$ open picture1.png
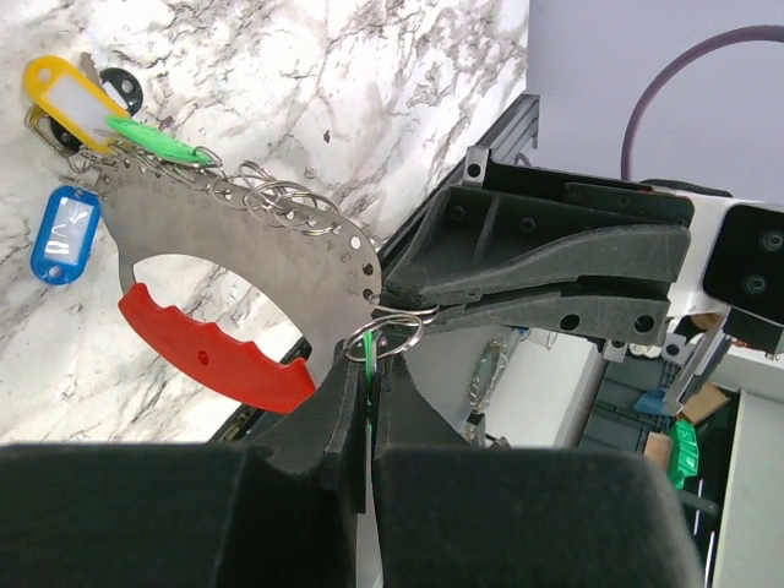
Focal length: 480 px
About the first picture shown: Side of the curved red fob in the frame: left.
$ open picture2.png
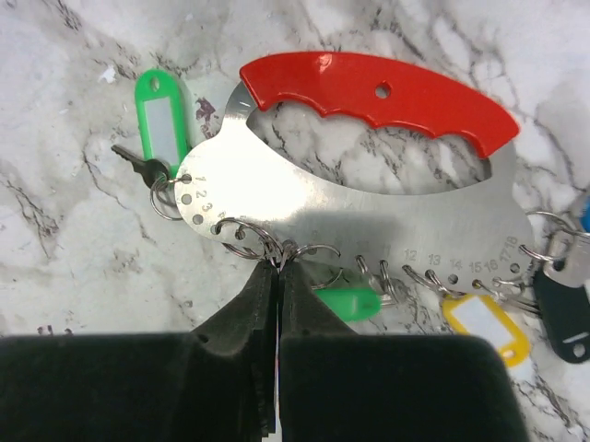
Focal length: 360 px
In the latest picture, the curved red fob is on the right.
